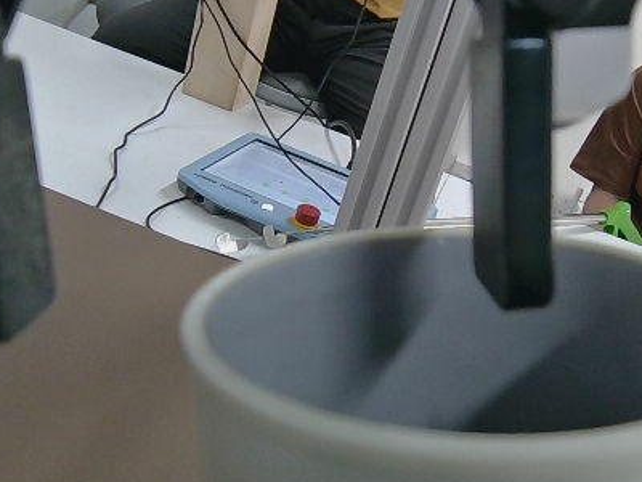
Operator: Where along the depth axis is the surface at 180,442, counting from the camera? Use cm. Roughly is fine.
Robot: About 44 centimeters.
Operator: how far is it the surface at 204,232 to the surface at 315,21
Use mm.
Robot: About 790 millimeters.
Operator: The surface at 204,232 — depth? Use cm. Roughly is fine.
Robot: About 87 centimeters.
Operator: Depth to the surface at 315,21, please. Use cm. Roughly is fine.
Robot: About 151 centimeters.
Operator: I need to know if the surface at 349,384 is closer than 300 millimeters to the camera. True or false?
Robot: True.
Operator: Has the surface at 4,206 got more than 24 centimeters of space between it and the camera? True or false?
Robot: False.
